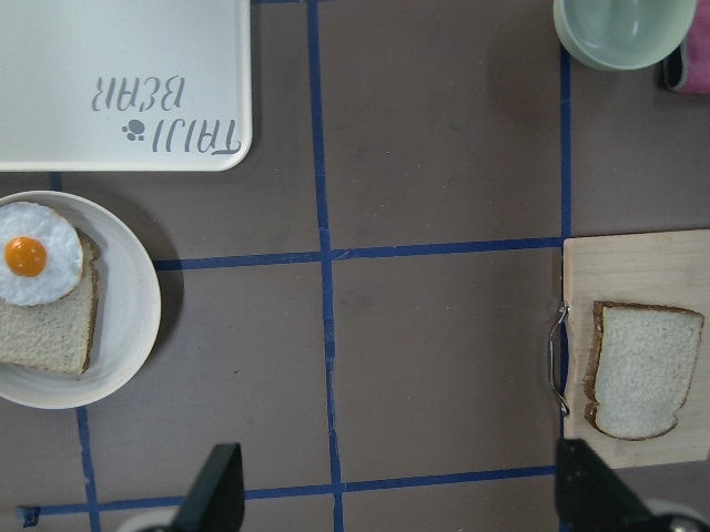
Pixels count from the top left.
Relative to the TCP, is the plate at pixel [129, 290] off to the right?
A. No
B. Yes
A. No
What's the depth to the wooden cutting board at pixel [659, 268]?
A. 32.4 centimeters
B. 121.4 centimeters
C. 50.4 centimeters
D. 78.2 centimeters
C. 50.4 centimeters
how much to move the arm left or right and up or down so it lines up with the wooden cutting board at pixel [659, 268]
A. right 28.3 centimeters and up 1.7 centimeters
B. left 28.3 centimeters and up 1.7 centimeters
A. right 28.3 centimeters and up 1.7 centimeters
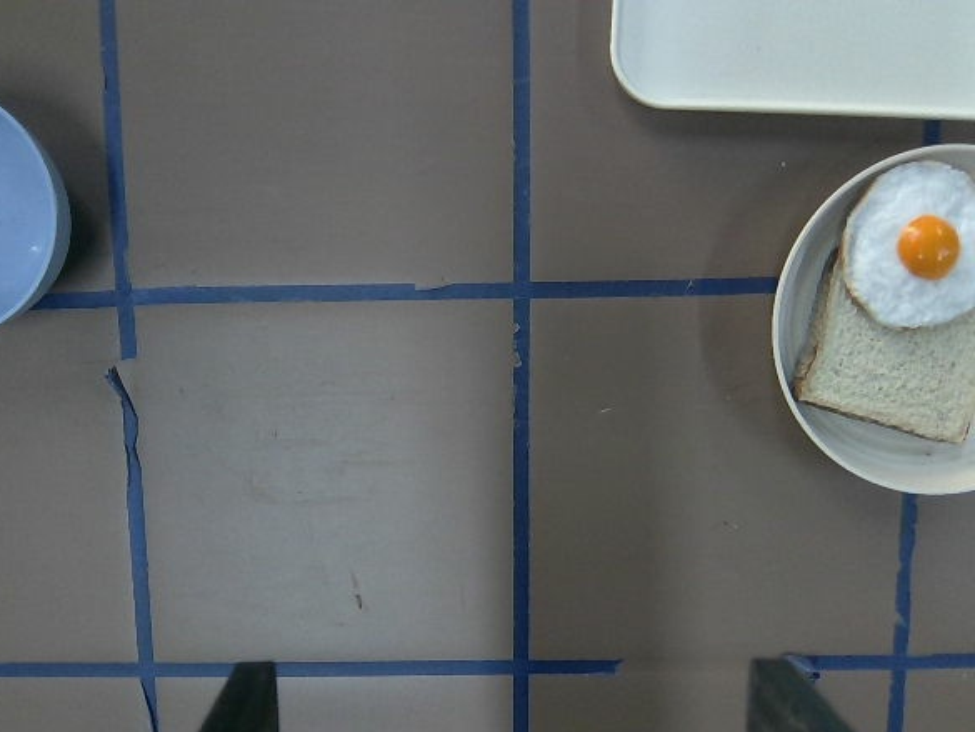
Relative to the TCP, is the bread at pixel [905, 379] off to the right?
A. No
B. Yes
B. Yes
What's the depth to the bread at pixel [905, 379]?
A. 22.6 centimeters
B. 11.5 centimeters
C. 44.6 centimeters
C. 44.6 centimeters
how much to move the arm left or right and up or down so it lines up with the fried egg at pixel [910, 232]
A. left 24.2 centimeters and up 12.1 centimeters
B. right 24.2 centimeters and down 12.1 centimeters
C. right 24.2 centimeters and up 12.1 centimeters
D. left 24.2 centimeters and down 12.1 centimeters
C. right 24.2 centimeters and up 12.1 centimeters
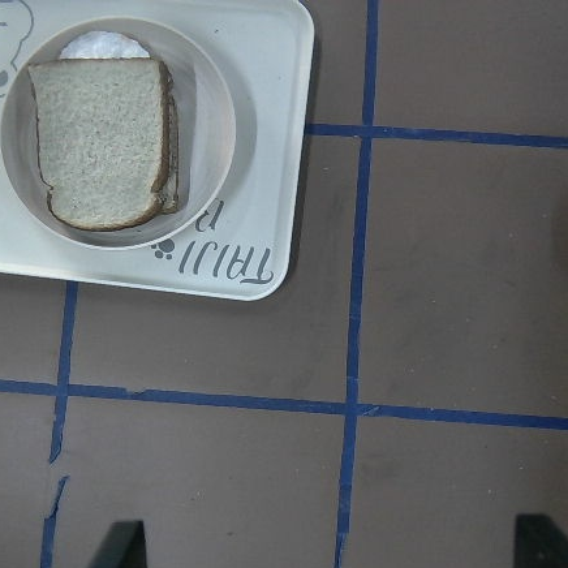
Relative to the TCP, is the bread at pixel [106, 116] off to the right?
A. No
B. Yes
A. No
What's the depth to the bread at pixel [106, 116]?
A. 75.6 centimeters
B. 48.4 centimeters
C. 118.2 centimeters
D. 31.0 centimeters
B. 48.4 centimeters
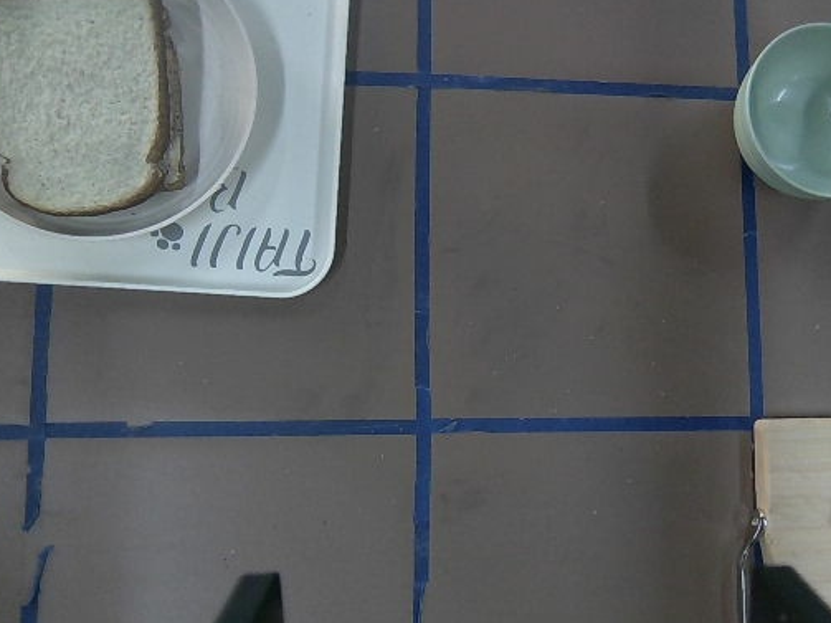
Relative to the TCP, is the bread at pixel [81, 86] off to the right?
A. Yes
B. No
B. No
What's the depth to the bread at pixel [81, 86]?
A. 26.3 centimeters
B. 46.4 centimeters
B. 46.4 centimeters
